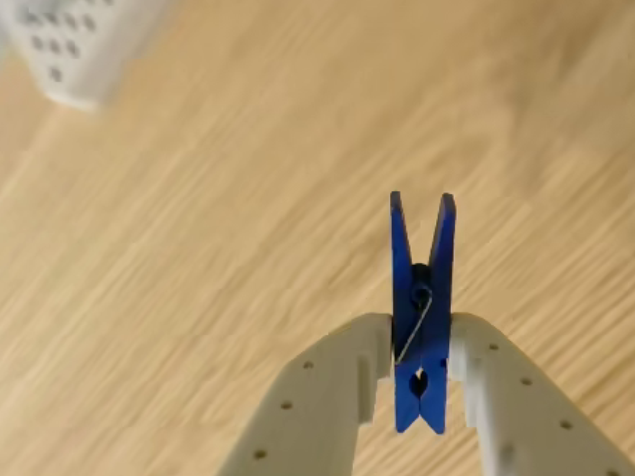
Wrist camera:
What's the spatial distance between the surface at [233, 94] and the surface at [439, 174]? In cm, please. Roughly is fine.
About 10 cm
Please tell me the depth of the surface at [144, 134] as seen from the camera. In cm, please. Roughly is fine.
About 29 cm
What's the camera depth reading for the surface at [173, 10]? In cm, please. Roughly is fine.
About 28 cm
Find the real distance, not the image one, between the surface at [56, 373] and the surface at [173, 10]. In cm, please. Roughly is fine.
About 19 cm
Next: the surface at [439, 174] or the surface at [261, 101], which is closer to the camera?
The surface at [439, 174]
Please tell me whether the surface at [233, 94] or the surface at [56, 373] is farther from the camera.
The surface at [56, 373]
